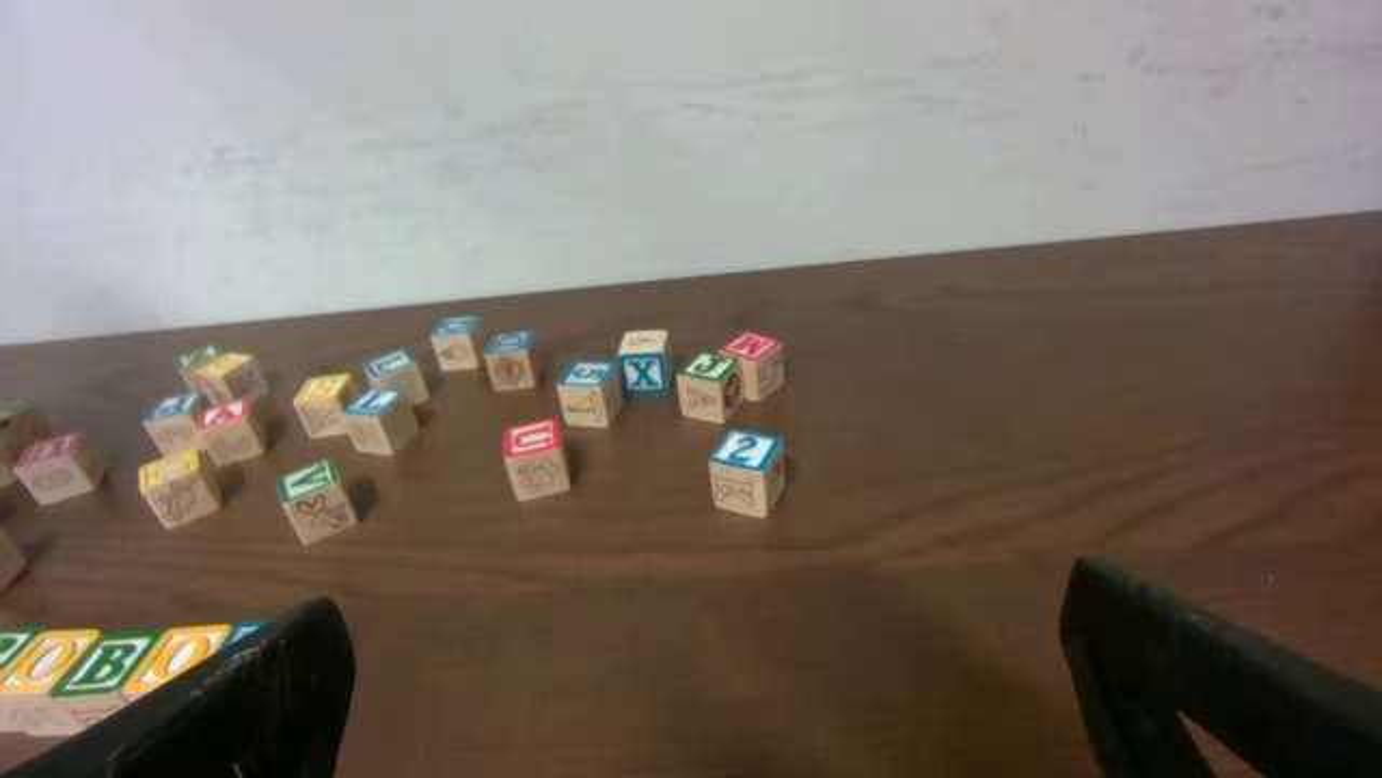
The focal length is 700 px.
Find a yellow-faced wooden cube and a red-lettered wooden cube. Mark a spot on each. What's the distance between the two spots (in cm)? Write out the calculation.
Yellow-faced wooden cube: pixel (329, 390), depth ≈ 45.9 cm
Red-lettered wooden cube: pixel (59, 472), depth ≈ 43.0 cm
Gap in the image plane ≈ 16.2 cm
Depth gap = 45.9 - 43.0 = 2.9 cm
Distance = sqrt(gap in the image plane^2 + depth gap^2) = sqrt(16.2^2 + 2.9^2) = 16.5 cm
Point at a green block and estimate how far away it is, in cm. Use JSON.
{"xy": [305, 483], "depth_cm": 37.2}
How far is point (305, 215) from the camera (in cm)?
60.5
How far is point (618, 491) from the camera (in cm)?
38.2
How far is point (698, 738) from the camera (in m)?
0.258
